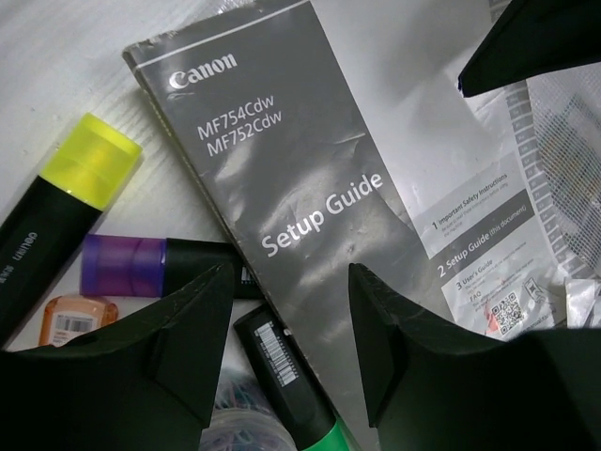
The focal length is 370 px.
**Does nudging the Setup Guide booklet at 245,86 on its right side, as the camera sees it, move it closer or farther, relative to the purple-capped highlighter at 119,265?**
Closer.

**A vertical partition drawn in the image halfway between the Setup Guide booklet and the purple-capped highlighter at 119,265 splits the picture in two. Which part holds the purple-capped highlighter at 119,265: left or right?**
Left.

